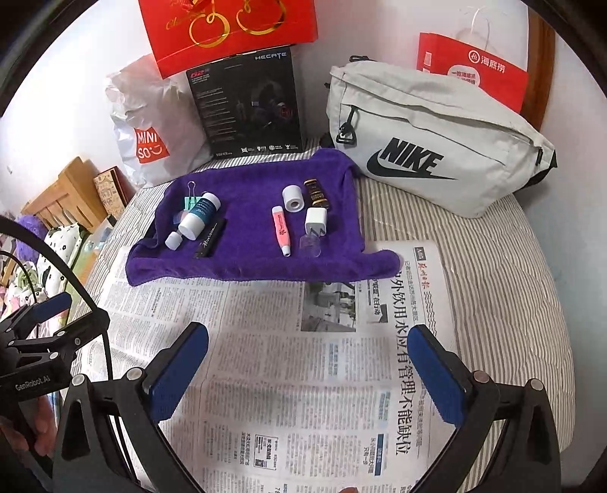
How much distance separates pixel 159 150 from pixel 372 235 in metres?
0.441

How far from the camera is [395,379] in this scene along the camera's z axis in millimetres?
202

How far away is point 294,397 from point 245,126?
1.557 feet

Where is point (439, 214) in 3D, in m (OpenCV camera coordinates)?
(0.213, -0.072, 0.332)

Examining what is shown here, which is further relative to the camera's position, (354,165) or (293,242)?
(354,165)

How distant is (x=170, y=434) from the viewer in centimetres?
17.5

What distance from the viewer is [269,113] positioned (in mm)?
388

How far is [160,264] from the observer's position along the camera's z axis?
0.283 metres

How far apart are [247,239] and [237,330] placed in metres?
0.131

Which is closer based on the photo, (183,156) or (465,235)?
(465,235)

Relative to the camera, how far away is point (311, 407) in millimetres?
195

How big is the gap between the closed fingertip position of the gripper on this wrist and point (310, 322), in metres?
0.130

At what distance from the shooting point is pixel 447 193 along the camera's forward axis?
12.07 inches

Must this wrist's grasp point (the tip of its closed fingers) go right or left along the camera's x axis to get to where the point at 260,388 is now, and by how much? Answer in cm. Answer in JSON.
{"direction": "left", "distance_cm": 5.1}

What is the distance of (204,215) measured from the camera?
1.092 ft

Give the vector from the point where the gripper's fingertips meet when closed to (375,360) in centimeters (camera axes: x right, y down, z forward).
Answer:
(6.8, 6.9, 9.0)

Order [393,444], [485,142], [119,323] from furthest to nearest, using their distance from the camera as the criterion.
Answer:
[119,323] → [485,142] → [393,444]

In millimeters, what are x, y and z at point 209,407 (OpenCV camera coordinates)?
(-106, 160, 197)

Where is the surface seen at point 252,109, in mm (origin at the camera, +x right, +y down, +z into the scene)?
(-110, -291, 380)

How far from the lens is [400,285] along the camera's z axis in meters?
0.264

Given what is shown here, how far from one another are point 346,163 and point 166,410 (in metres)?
0.375

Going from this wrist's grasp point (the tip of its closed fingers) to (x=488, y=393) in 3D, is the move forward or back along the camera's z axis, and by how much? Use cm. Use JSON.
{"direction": "back", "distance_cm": 7.9}

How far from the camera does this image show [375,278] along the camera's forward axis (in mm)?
274

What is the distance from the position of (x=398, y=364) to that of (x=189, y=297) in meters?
0.272

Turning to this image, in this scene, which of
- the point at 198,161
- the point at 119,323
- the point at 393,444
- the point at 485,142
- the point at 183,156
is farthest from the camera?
the point at 198,161

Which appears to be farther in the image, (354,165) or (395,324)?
(354,165)

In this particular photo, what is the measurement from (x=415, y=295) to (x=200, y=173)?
0.421 metres
